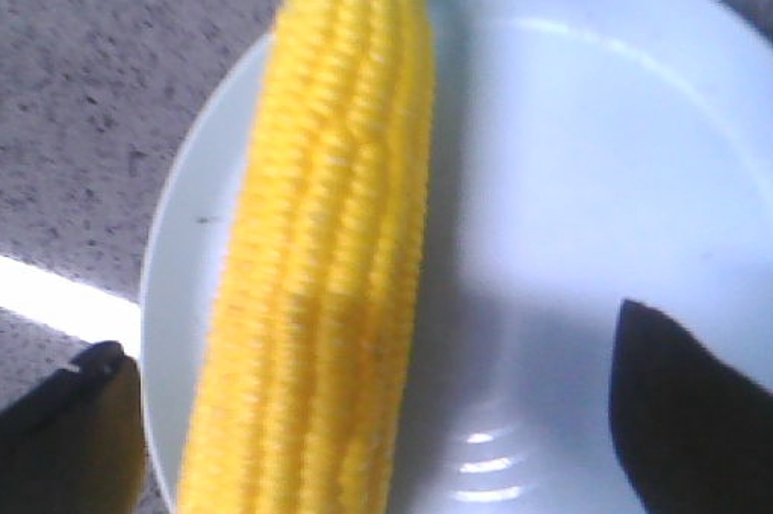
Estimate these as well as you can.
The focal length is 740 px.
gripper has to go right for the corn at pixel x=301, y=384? no
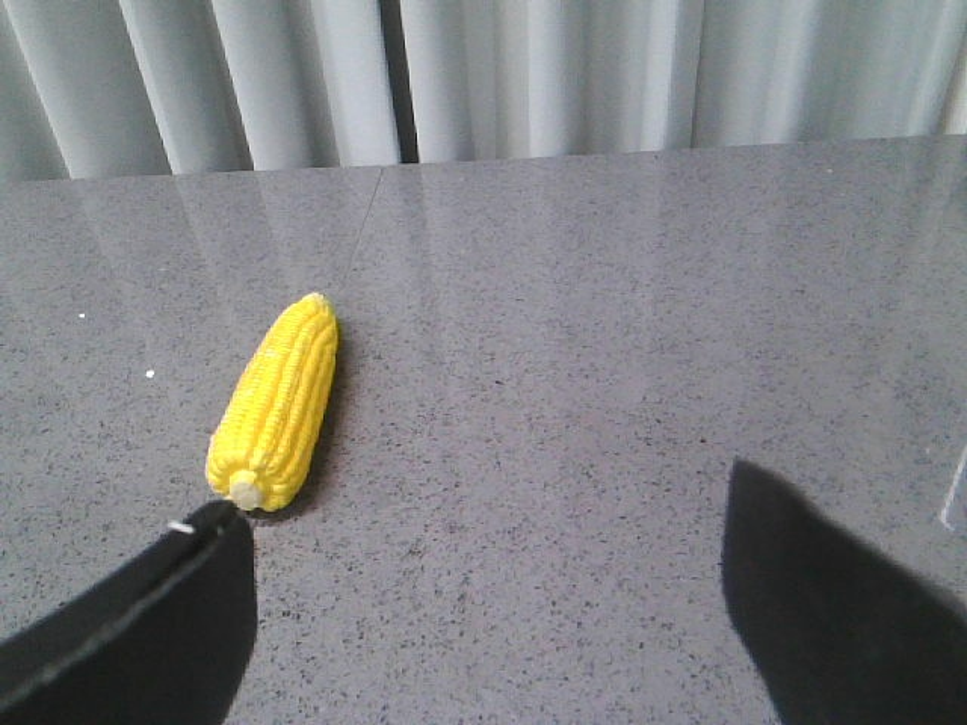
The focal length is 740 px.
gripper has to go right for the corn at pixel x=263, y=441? no
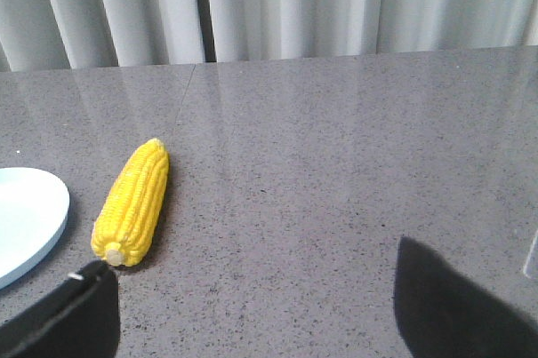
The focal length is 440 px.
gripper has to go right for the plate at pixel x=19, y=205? no
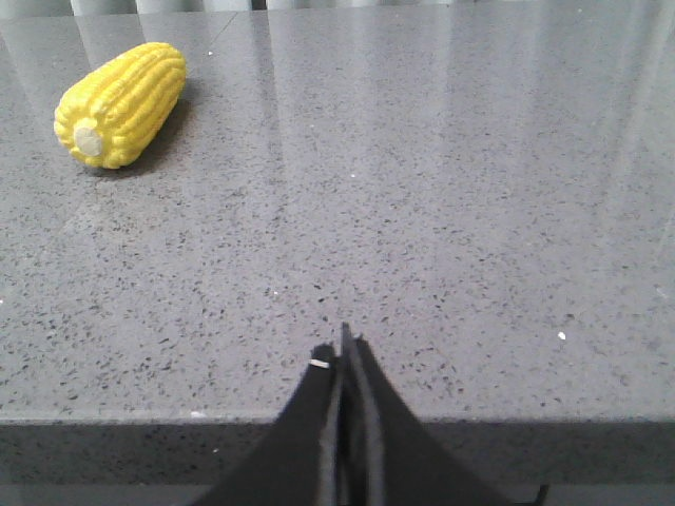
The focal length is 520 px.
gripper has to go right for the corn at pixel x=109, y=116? no
